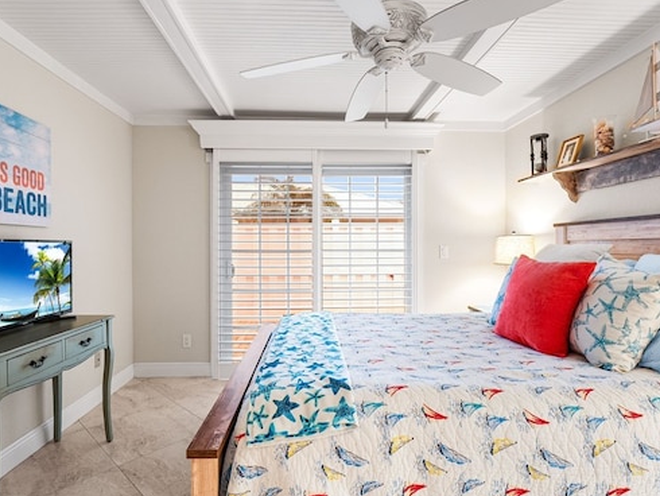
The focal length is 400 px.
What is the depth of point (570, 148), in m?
2.877
